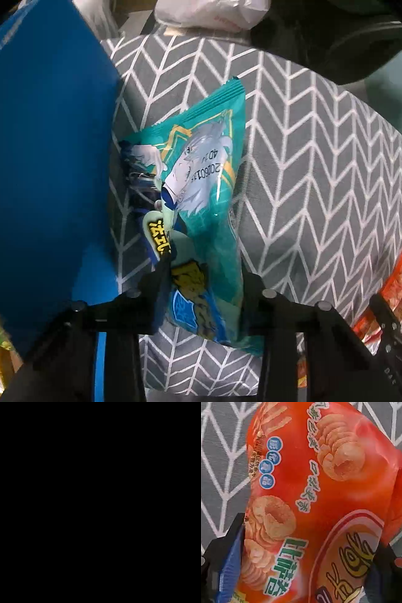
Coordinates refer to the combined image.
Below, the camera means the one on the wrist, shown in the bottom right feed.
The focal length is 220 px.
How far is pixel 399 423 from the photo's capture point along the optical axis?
0.135 meters

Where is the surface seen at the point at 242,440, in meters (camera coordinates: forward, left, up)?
(0.136, 0.038, 0.039)

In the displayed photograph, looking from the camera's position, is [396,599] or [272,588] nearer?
[396,599]

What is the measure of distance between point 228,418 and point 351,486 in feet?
0.316

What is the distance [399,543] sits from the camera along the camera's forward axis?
0.472 feet

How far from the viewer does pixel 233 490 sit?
5.50 inches

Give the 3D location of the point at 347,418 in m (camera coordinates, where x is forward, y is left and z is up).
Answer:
(0.081, -0.018, 0.032)

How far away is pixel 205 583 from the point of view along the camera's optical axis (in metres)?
0.074

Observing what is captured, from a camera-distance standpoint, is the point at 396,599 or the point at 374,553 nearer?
the point at 396,599

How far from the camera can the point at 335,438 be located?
8.3cm

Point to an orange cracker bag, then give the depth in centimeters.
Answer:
[327,490], 8.7 centimeters

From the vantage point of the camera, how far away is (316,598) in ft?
0.314

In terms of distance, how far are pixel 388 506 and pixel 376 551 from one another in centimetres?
2.1

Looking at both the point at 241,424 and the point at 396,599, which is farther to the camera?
the point at 241,424

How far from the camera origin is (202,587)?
0.071 meters

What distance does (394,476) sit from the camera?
0.084m

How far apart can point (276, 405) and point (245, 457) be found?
0.184 feet

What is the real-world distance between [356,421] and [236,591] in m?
0.091
